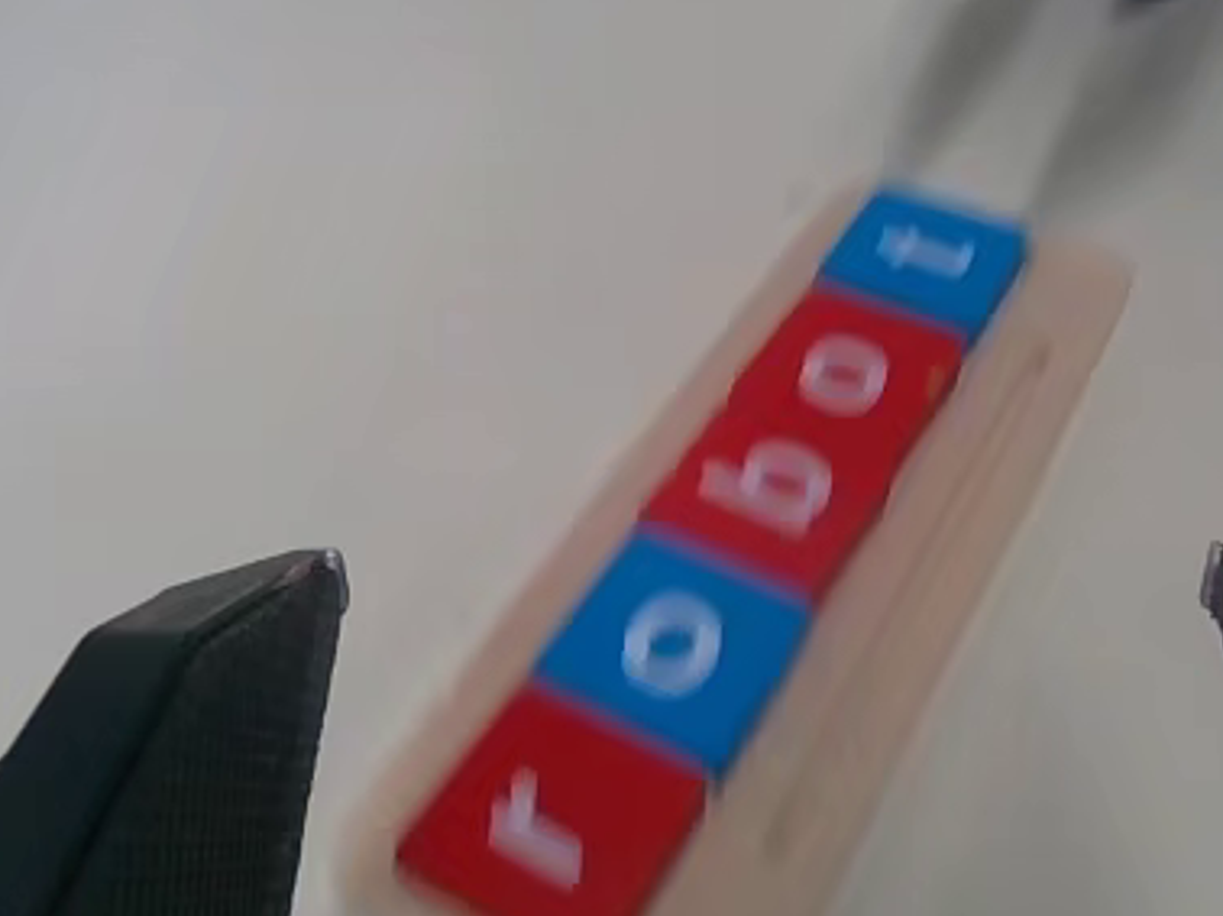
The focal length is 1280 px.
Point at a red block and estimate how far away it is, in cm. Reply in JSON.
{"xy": [558, 826], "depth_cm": 16.5}
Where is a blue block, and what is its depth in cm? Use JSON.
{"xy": [681, 645], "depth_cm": 18.2}
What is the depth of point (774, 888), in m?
0.164
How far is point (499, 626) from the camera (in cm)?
19.3
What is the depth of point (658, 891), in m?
0.164
